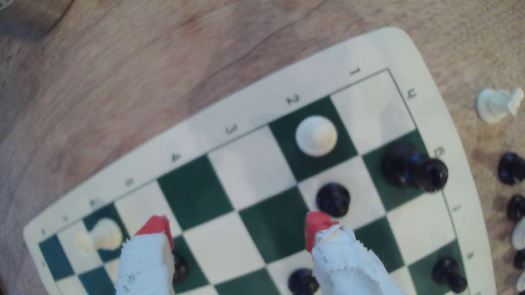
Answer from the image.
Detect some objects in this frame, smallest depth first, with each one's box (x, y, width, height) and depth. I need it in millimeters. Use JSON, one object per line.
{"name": "black chess piece", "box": [382, 143, 66, 49], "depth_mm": 153}
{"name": "white chess piece", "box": [476, 88, 49, 36], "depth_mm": 155}
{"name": "black chess piece", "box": [498, 152, 27, 33], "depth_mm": 157}
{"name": "black chess piece", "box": [432, 257, 36, 37], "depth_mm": 167}
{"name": "white chess piece", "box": [296, 115, 41, 42], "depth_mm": 169}
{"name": "black chess piece", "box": [316, 183, 35, 34], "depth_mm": 171}
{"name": "white chess piece", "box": [75, 218, 48, 36], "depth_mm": 181}
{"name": "green and white chessboard", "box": [24, 28, 472, 267], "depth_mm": 186}
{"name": "black chess piece", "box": [172, 250, 17, 34], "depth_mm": 187}

